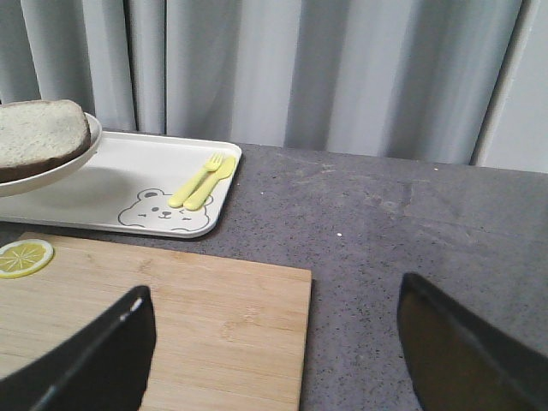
> Along the direction of approach, how far does the bread at column 44, row 134 lie ahead of the tips?
35.5 centimeters
> For alignment with the round white plate at column 31, row 183, what lateral step should the arm take?
24.7 centimeters left
> How far does the hand need to go straight ahead to be even with the round white plate at column 31, row 183?
30.5 centimeters
> Left or right: where is the bread at column 44, row 134 relative to the jaws?
left
